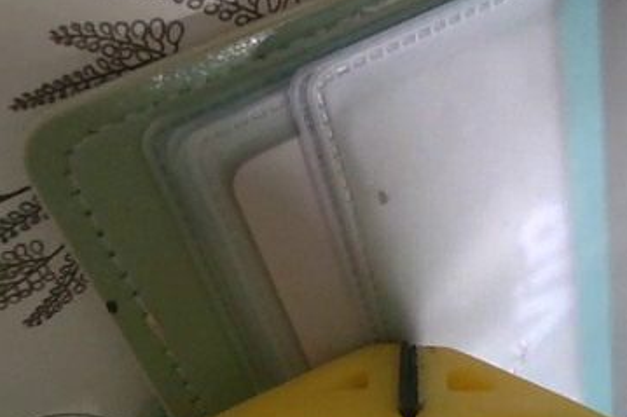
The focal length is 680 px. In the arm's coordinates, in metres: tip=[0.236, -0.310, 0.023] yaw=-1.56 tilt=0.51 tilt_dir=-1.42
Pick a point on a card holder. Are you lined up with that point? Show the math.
Card holder: pixel (110, 185)
Spot straight below the gripper: (371, 337)
Offset right in the picture: about -0.032 m
Offset up in the picture: about 0.035 m
Picture right, in the arm's axes = (cos(yaw), sin(yaw)) = (cos(-1.56), sin(-1.56)) = (0.011, -1.000)
Picture up, in the arm's axes = (-sin(yaw), cos(yaw)) = (1.000, 0.011)
Move = offset right * picture right + offset up * picture up = -0.032 * (0.011, -1.000) + 0.035 * (1.000, 0.011) = (0.035, 0.032) m
Target = tip + move = (0.236, -0.310) + (0.035, 0.032) = (0.271, -0.278) m
Length of the move = sqrt(0.035^2 + 0.032^2) = 0.047 m
Lined up (within 0.02 m)? 0.047 >= 0.02, so no
